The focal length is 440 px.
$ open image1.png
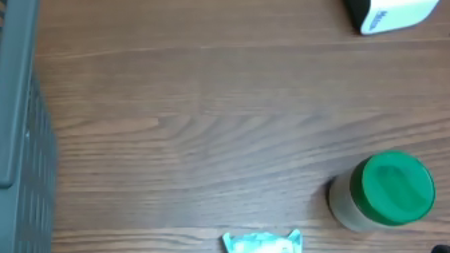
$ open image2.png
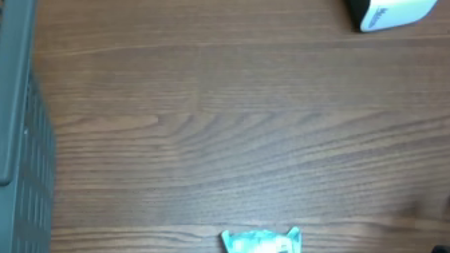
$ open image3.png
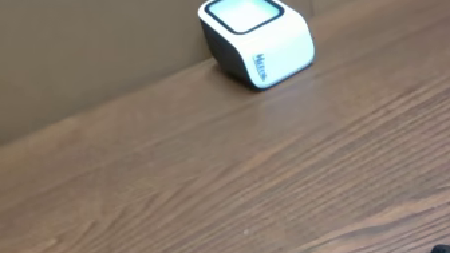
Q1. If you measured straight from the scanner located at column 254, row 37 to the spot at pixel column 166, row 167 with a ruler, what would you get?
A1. 17.9 cm

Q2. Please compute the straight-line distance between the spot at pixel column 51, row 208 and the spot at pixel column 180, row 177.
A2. 14.0 cm

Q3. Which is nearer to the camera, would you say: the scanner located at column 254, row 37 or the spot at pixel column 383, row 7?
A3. The scanner located at column 254, row 37

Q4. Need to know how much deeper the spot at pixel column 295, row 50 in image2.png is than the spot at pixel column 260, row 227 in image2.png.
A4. 7.5 cm

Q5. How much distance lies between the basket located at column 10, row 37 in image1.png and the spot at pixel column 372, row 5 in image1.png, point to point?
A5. 42.4 cm

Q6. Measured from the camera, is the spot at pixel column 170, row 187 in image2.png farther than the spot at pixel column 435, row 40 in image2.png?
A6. No

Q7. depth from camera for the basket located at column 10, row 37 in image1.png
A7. 20.5 cm

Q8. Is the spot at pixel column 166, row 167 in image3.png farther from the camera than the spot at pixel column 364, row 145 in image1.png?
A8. No

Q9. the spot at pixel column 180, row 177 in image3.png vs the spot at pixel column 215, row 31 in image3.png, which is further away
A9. The spot at pixel column 215, row 31 in image3.png

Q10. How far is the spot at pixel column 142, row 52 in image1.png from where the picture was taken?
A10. 51.6 cm

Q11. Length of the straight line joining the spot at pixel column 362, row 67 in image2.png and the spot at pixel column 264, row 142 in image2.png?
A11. 15.6 cm

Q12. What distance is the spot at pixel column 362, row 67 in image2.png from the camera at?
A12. 54.7 cm

